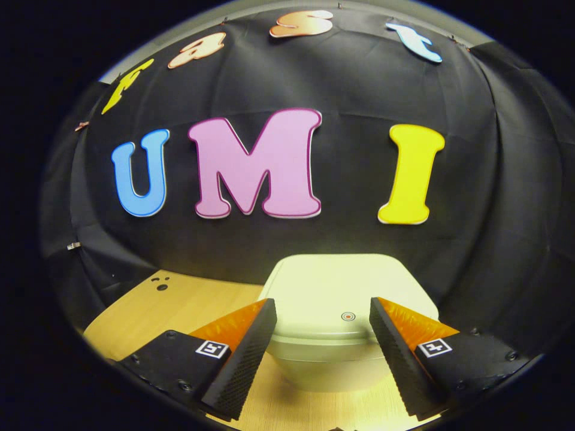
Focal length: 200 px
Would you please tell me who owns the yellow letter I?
Sorry, the photo doesn't show that.
Range to the surface at (406, 333)?
7.2 centimetres.
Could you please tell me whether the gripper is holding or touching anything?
The gripper's fingers are open around the front of a pale, rounded container, but it isn't clear whether they are touching it.
How far from the spot at pixel (345, 293) is the surface at (220, 292)?
59.6 centimetres.
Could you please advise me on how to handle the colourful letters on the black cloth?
Please hold them gently by their edges and peel them away slowly so that they don't bend or tear.
please estimate depth for the spot at pixel (345, 293)
20.3 centimetres.
